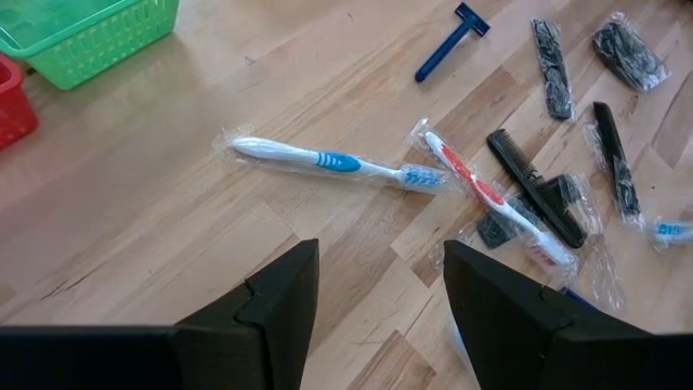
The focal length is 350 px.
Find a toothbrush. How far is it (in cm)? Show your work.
Location: (417, 178)
Endpoints: (232, 146), (447, 183)
Apparent size = sqrt((447 - 232)^2 + (183 - 146)^2) = 218 px
True size: about 16.4 cm
Depth = focal length * true size / apparent size = 350 * 16.4 / 218 = 26.3 cm
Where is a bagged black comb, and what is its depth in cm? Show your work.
Location: (547, 202)
Endpoints: (491, 134), (582, 244)
Apparent size = sqrt((582 - 491)^2 + (244 - 134)^2) = 143 px
True size: about 12.8 cm
Depth = focal length * true size / apparent size = 350 * 12.8 / 143 = 31.3 cm
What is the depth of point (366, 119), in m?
0.29
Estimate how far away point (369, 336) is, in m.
0.24
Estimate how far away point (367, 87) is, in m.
0.30
